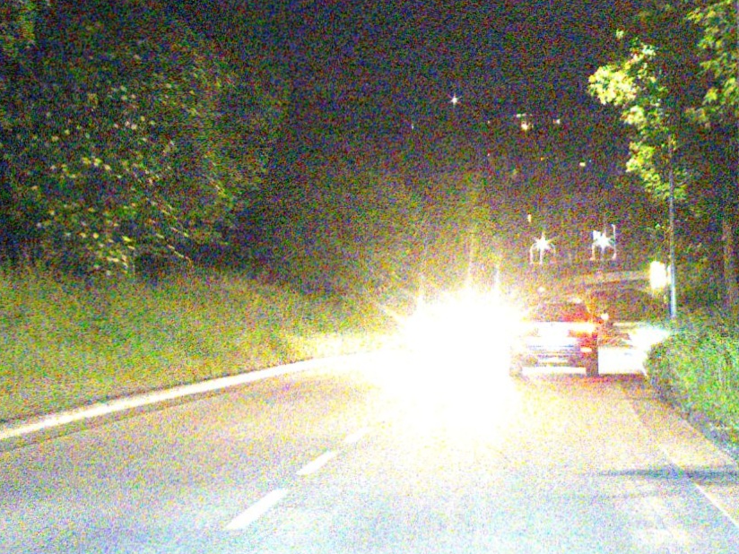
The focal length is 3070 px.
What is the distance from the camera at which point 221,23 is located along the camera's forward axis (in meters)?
64.6

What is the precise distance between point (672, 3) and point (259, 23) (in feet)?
40.9

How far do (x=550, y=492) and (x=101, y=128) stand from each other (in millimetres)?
31982

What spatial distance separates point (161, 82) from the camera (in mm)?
55088

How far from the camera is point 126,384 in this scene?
41.2 m

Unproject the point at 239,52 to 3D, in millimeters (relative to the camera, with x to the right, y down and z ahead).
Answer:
(-2404, -4148, 57412)

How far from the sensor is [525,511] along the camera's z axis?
21.4 meters

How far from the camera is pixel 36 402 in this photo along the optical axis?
114ft

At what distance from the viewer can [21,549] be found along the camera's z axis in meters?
18.3

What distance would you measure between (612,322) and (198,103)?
981 centimetres

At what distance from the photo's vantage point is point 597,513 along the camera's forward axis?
20893 mm

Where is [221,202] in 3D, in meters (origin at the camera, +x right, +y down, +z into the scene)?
(-2.77, -1.41, 58.19)

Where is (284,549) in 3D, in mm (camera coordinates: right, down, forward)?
(-506, 1621, 18371)

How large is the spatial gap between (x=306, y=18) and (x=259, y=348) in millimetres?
7737

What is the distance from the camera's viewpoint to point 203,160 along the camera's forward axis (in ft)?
191

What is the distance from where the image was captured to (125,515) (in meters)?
20.9
